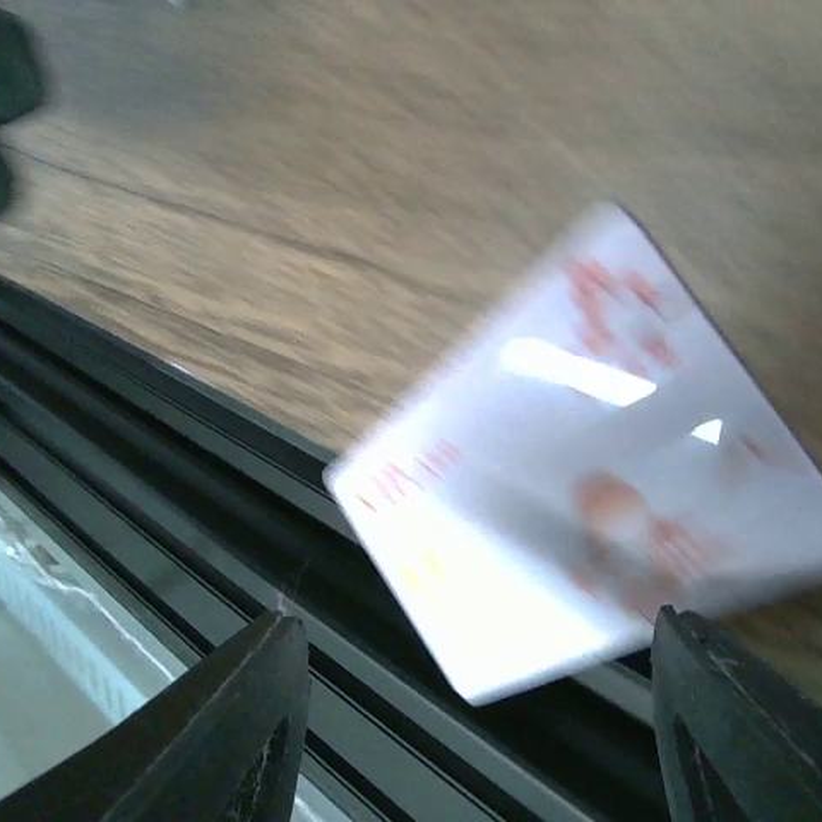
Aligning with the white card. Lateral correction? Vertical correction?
Right: 0.017 metres / up: 0.019 metres
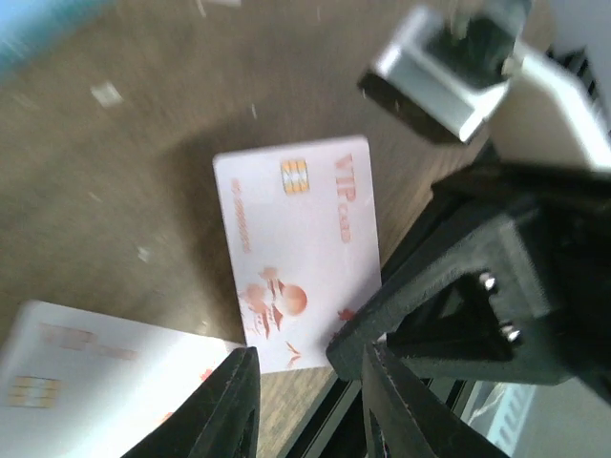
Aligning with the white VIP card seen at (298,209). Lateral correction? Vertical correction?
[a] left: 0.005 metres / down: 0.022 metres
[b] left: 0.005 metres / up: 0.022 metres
[b]
